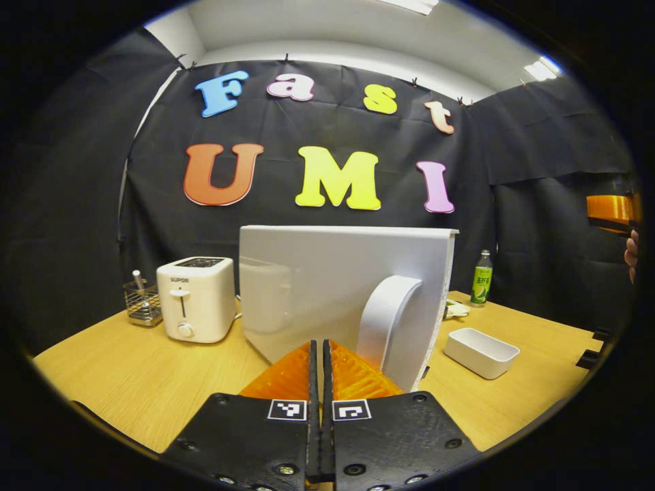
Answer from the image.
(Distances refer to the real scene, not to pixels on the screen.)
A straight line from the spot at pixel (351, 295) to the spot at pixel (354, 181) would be 76.4 cm long.
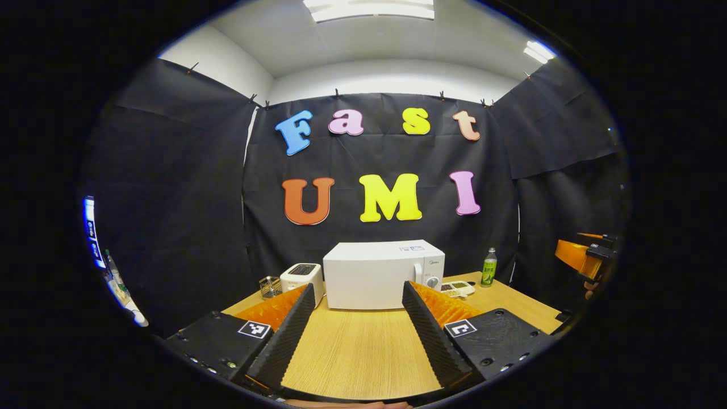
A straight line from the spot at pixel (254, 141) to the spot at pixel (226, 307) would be 117.2 cm long.
